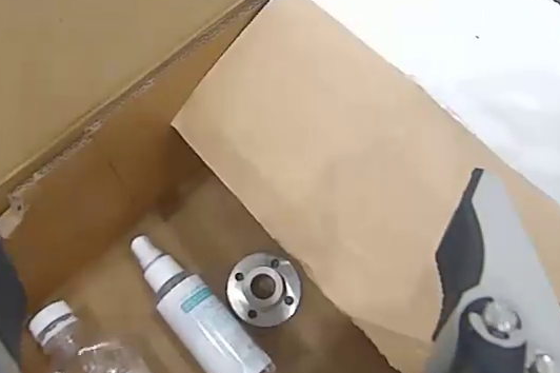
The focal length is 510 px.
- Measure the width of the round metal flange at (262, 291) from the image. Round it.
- 0.06m
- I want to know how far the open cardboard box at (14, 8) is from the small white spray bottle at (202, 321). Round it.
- 0.24m
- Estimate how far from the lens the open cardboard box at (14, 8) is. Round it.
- 0.24m
